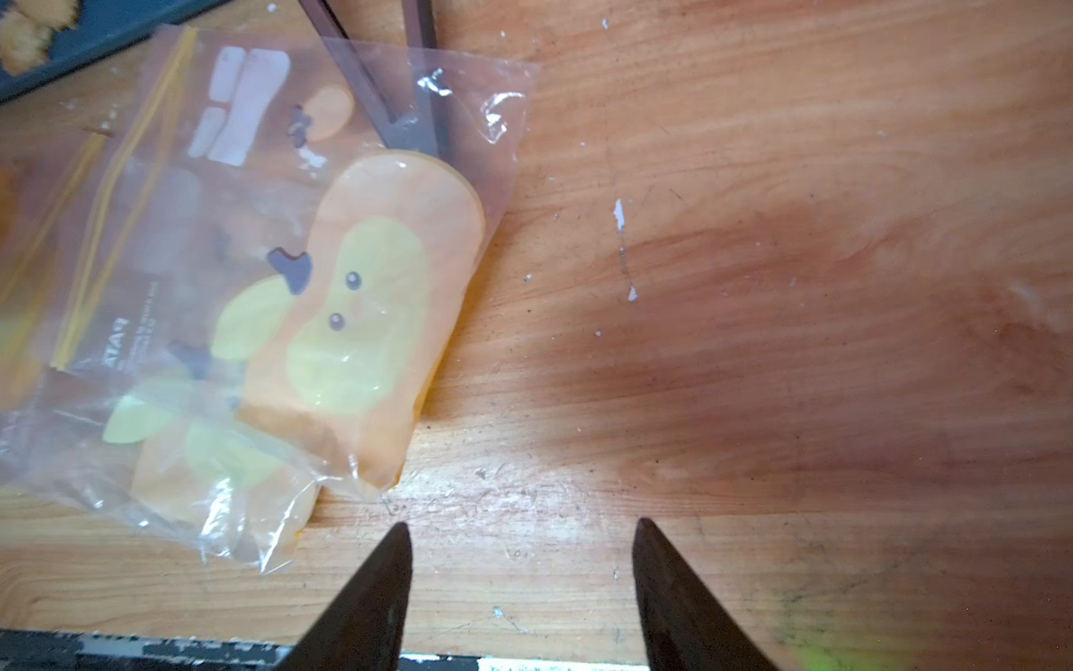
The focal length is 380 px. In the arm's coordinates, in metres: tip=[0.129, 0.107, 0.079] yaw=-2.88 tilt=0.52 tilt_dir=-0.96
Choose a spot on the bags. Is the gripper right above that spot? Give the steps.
Bags: pixel (360, 301)
Spot straight below the gripper: (559, 452)
Error right in the picture ≈ -0.083 m
Error up in the picture ≈ 0.062 m
Picture right, in the arm's axes = (cos(yaw), sin(yaw)) = (cos(-2.88), sin(-2.88)) = (-0.966, -0.259)
Picture up, in the arm's axes = (-sin(yaw), cos(yaw)) = (0.259, -0.966)
Move = error right × picture right + error up × picture up = -0.083 × (-0.966, -0.259) + 0.062 × (0.259, -0.966) = (0.096, -0.038) m
New position = tip + move = (0.129, 0.107) + (0.096, -0.038) = (0.225, 0.069) m
Length of the move = √(0.096² + (-0.038)²) = 0.103 m
Lined up (within 0.02 m)? 0.103 ≥ 0.02, so no
